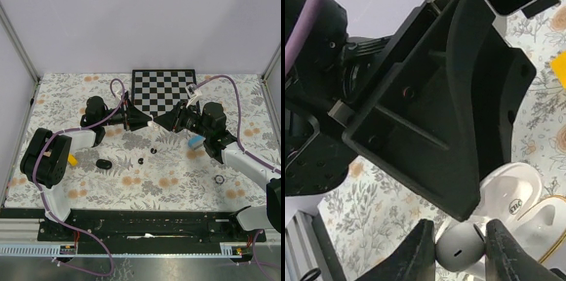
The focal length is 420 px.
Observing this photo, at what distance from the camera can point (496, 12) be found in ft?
0.849

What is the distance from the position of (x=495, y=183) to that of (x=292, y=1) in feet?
0.551

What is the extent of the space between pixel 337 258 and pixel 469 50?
1.696 ft

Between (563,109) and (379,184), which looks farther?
(379,184)

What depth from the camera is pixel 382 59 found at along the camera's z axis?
0.226m

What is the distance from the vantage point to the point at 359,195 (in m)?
0.685

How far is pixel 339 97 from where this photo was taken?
292 millimetres

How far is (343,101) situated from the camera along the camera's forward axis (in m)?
0.225

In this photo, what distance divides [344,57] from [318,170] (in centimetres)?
9.1

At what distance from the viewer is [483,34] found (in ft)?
0.720

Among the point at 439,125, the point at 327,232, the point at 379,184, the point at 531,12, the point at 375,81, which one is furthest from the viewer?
the point at 327,232

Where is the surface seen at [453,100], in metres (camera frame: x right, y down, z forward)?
(0.013, -0.017, 0.188)

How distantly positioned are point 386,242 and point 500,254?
1.605 feet

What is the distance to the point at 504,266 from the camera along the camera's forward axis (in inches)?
3.71

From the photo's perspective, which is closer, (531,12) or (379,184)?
(531,12)

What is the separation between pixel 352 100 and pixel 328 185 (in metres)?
0.130

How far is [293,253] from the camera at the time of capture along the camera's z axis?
0.752 meters

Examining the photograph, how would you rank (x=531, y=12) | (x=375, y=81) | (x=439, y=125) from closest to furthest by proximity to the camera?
(x=439, y=125), (x=375, y=81), (x=531, y=12)

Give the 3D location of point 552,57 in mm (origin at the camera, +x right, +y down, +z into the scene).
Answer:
(156, -101, 513)

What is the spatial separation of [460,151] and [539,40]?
0.417m

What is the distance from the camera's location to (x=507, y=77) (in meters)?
0.232

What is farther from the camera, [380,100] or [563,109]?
[563,109]

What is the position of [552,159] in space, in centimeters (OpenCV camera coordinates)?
(13.4, 2.0, 43.5)
